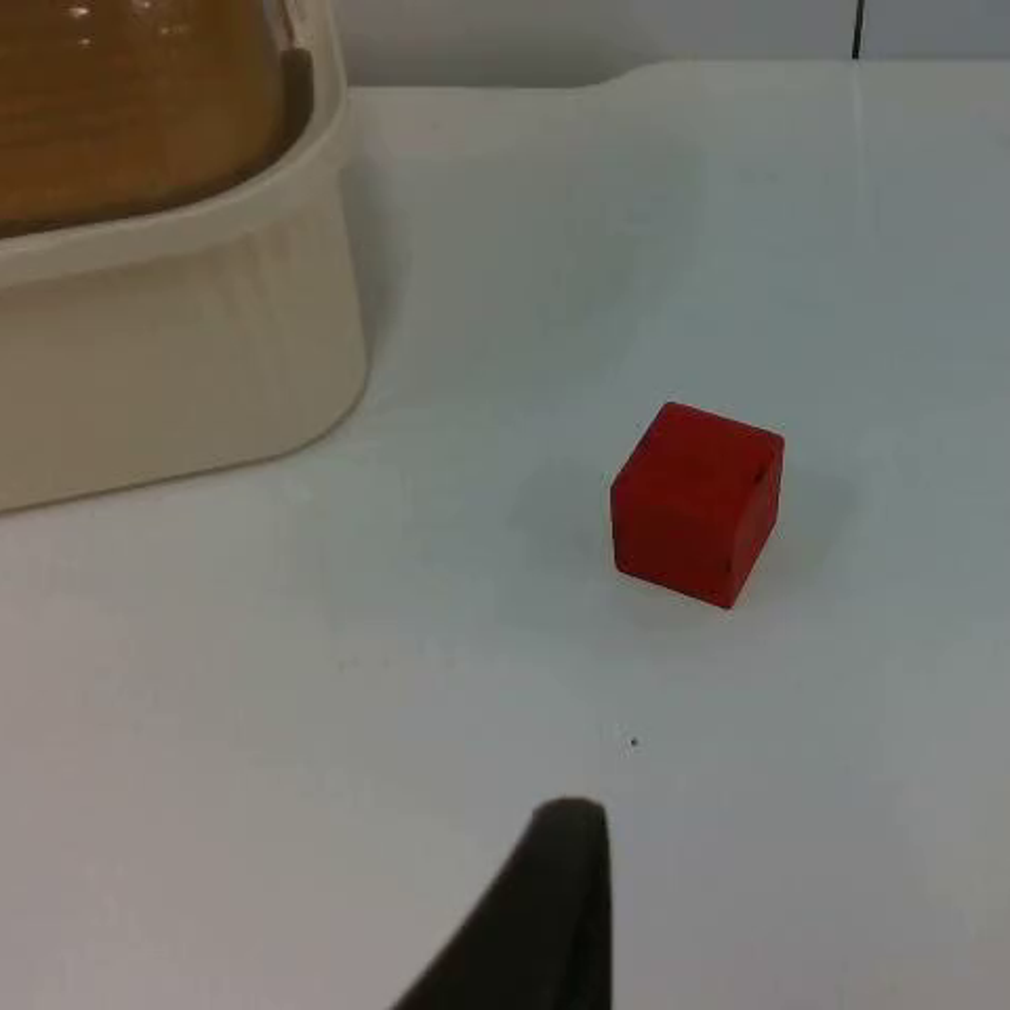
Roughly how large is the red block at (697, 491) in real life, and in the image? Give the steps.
Actual size ≈ 6.6 cm
Opposite edges: (665, 586), (724, 417)
Size in pixels = √((724 - 665)² + (586 - 417)²) = 179 px
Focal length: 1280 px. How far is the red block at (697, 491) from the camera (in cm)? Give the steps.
Distance = focal length × actual size / size in pixels = 1280 × 6.6 / 179 = 47.2 cm
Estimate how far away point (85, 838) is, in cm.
41.6
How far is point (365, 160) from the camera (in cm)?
67.6
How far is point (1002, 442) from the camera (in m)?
0.533
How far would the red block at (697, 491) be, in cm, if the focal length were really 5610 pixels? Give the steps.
Distance = focal length × actual size / size in pixels = 5610 × 6.6 / 179 = 206.8 cm
